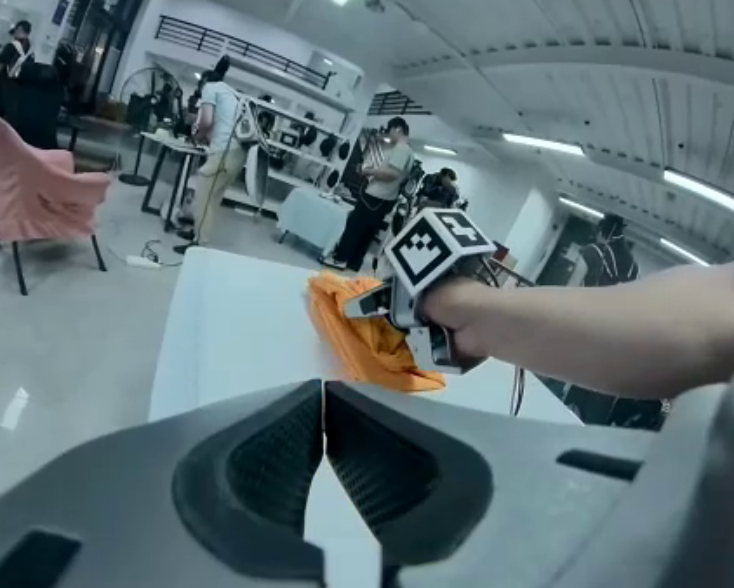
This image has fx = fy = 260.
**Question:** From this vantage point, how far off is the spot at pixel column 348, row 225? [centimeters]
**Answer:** Approximately 266.8cm.

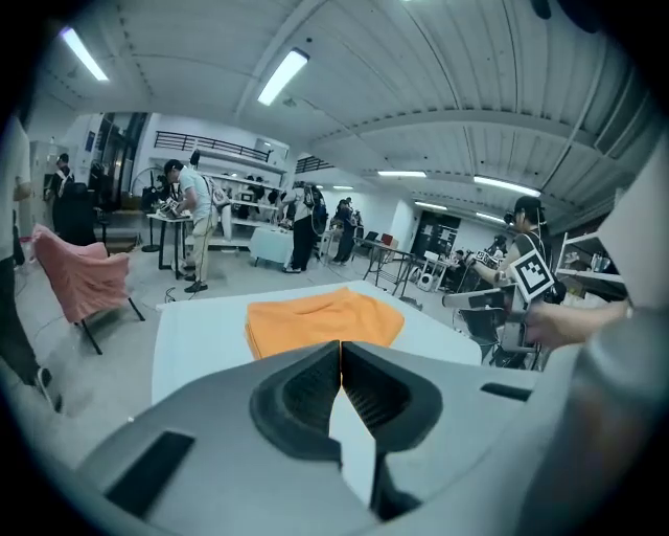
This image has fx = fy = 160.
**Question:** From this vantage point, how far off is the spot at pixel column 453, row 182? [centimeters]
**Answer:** Approximately 311.3cm.

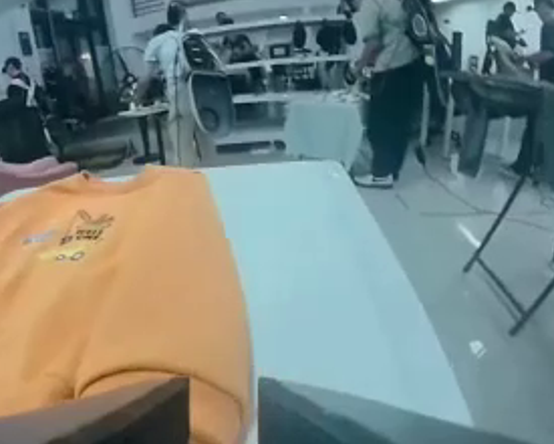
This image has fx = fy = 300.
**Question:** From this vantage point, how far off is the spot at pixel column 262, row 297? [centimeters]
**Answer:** Approximately 25.5cm.

